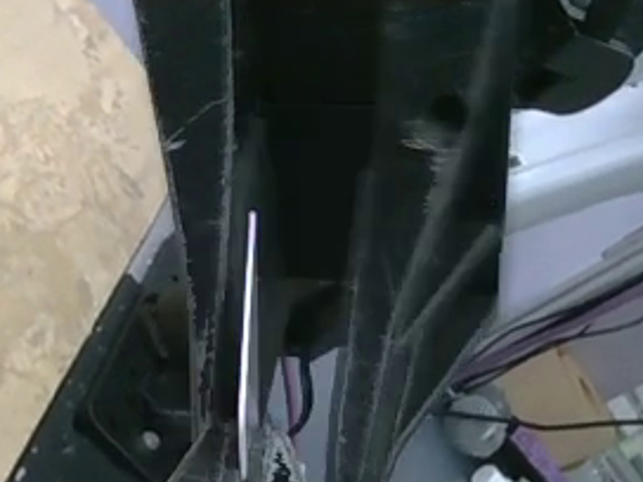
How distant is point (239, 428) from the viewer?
0.140 metres

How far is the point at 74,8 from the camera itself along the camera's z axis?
0.663 metres

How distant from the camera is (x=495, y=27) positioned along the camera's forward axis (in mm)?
165

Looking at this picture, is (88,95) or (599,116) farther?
(88,95)

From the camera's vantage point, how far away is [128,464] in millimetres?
419

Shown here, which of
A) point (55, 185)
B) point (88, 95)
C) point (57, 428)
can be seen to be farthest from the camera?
point (88, 95)

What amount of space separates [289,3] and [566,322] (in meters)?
0.648

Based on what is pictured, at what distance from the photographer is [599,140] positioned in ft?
1.556

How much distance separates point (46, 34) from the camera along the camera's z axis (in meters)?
0.601

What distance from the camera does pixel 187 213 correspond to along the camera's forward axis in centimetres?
18.2

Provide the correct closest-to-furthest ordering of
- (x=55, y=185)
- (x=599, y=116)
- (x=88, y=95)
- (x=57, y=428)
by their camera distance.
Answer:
1. (x=57, y=428)
2. (x=599, y=116)
3. (x=55, y=185)
4. (x=88, y=95)

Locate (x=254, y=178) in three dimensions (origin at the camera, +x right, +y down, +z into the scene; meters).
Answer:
(-0.014, -0.013, 0.189)

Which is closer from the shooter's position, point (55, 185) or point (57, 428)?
point (57, 428)

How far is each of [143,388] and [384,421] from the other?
0.309 metres

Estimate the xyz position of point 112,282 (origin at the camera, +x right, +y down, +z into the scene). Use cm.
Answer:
(-11.6, 2.3, 50.9)

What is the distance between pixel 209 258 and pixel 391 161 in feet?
0.137

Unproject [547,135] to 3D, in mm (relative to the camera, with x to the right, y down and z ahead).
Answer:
(113, -52, 471)

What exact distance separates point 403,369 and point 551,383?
0.732 m

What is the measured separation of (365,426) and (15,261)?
0.322 m

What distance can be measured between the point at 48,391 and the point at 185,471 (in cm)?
31.3

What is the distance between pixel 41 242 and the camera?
1.546 feet

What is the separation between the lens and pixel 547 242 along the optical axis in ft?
2.525
